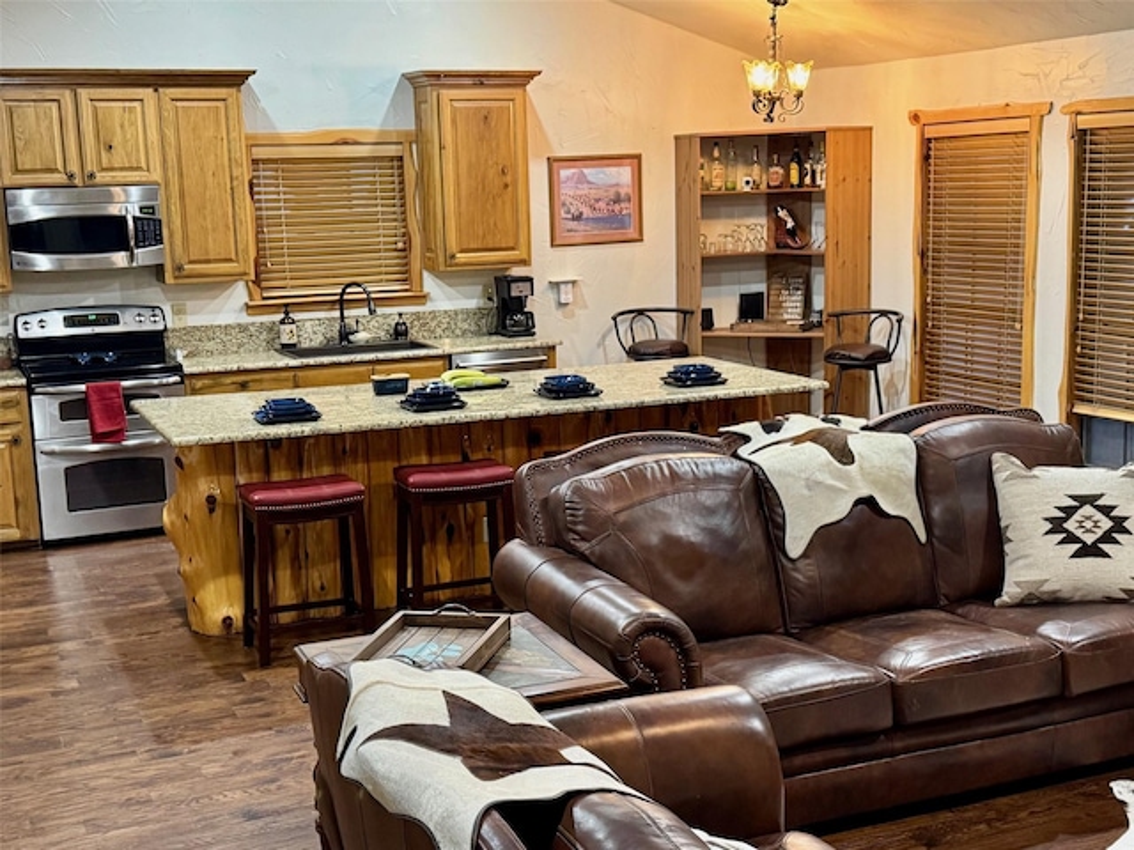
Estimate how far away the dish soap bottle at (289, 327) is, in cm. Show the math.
Edge pixels: (285, 304), (290, 349)
Real size ≈ 24.7 cm
Size in pixels = √((290 − 285)² + (349 − 304)²) = 45 px
Focal length ≈ 1430 px
Distance from the camera = focal length × real size / size in pixels = 1430 × 24.7 / 45 = 784.9 cm
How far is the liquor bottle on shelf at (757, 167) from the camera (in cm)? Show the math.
Edge pixels: (756, 145), (758, 190)
Real size ≈ 28.2 cm
Size in pixels = √((758 − 756)² + (190 − 145)²) = 45 px
Distance from the camera = focal length × real size / size in pixels = 1430 × 28.2 / 45 = 896.1 cm
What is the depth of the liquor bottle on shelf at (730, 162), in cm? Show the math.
Edge pixels: (731, 139), (731, 191)
Real size ≈ 32.3 cm
Size in pixels = 191 − 139 = 52 px
Distance from the camera = focal length × real size / size in pixels = 1430 × 32.3 / 52 = 888.2 cm
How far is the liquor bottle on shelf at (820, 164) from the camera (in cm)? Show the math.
Edge pixels: (821, 140), (820, 188)
Real size ≈ 28.8 cm
Size in pixels = √((821 − 820)² + (188 − 140)²) = 48 px
Distance from the camera = focal length × real size / size in pixels = 1430 × 28.8 / 48 = 858.0 cm
